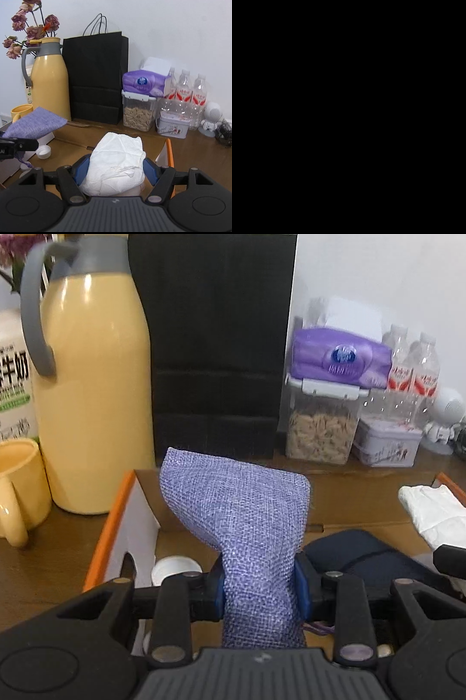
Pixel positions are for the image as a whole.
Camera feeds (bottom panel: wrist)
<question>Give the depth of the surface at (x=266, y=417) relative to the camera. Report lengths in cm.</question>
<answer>44.6 centimeters</answer>
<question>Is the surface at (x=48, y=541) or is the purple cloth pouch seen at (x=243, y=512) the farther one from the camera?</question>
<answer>the surface at (x=48, y=541)</answer>
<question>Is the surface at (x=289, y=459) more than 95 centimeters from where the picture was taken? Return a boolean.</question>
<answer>false</answer>
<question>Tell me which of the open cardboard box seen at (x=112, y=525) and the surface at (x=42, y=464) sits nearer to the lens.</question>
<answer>the open cardboard box seen at (x=112, y=525)</answer>
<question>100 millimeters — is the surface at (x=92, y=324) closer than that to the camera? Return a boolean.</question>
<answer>false</answer>
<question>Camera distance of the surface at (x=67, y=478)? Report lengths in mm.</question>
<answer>310 millimeters</answer>
